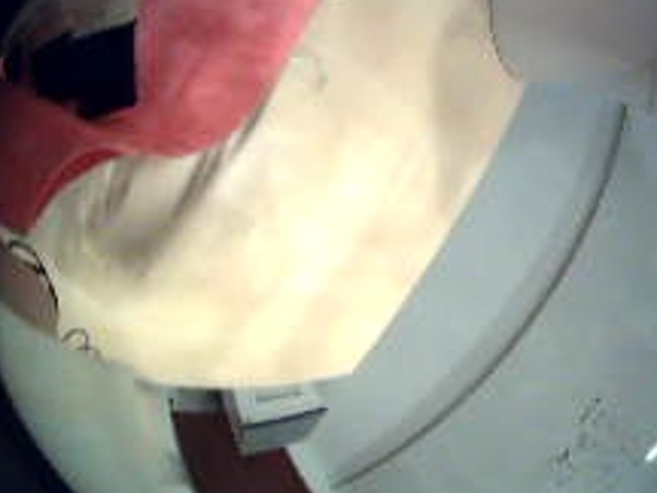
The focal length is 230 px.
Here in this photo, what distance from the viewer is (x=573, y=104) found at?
0.359m

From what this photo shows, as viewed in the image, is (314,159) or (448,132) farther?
(448,132)

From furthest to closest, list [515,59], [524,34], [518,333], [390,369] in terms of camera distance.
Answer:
[390,369]
[518,333]
[515,59]
[524,34]

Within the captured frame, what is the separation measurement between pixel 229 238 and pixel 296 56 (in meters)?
0.139

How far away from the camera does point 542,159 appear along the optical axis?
468mm

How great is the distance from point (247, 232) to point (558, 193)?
776 mm

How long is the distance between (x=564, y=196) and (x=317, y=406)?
1277 millimetres

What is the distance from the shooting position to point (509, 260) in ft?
1.813

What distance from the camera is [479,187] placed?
0.639 meters

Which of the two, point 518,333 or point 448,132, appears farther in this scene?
point 518,333

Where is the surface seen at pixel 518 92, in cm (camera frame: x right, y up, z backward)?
(27.7, 22.5, -21.2)

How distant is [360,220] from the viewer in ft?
0.716

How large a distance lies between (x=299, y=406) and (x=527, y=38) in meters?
1.315

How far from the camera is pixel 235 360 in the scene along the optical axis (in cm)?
25.2

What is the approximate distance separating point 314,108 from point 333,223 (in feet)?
0.328

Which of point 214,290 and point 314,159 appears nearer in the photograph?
point 314,159

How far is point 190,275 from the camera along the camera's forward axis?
17.6cm

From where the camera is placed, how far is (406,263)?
291 millimetres

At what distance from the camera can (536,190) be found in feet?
1.605

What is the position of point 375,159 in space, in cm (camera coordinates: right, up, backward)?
(4.0, 7.6, -18.7)

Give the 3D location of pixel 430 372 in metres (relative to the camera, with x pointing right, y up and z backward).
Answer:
(0.337, -0.464, -0.717)

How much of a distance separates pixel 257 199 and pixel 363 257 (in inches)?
5.13

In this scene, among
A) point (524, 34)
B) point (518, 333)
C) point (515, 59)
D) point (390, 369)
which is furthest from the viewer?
point (390, 369)
